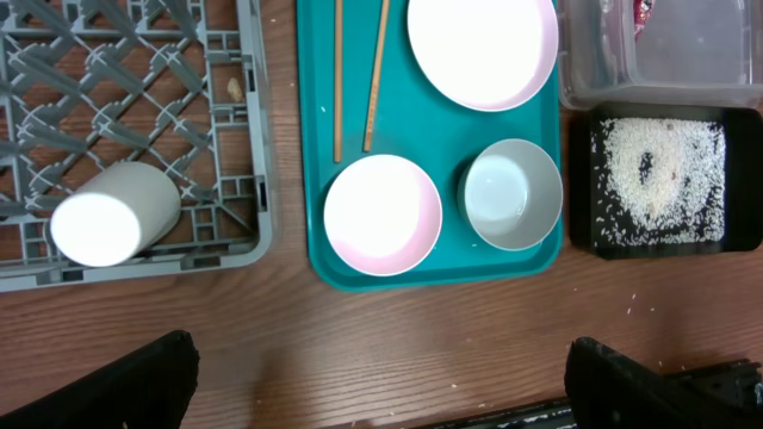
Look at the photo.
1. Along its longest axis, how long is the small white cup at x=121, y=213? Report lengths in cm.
Approximately 10.1 cm.
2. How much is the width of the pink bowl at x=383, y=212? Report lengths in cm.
I'd say 11.9 cm.
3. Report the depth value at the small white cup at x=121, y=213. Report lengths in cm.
Depth: 27.1 cm.
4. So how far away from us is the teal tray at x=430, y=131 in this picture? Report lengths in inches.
Roughly 17.3 in from the viewpoint.
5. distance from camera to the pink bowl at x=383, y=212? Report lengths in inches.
About 16.2 in from the camera.
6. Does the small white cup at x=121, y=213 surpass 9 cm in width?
nope
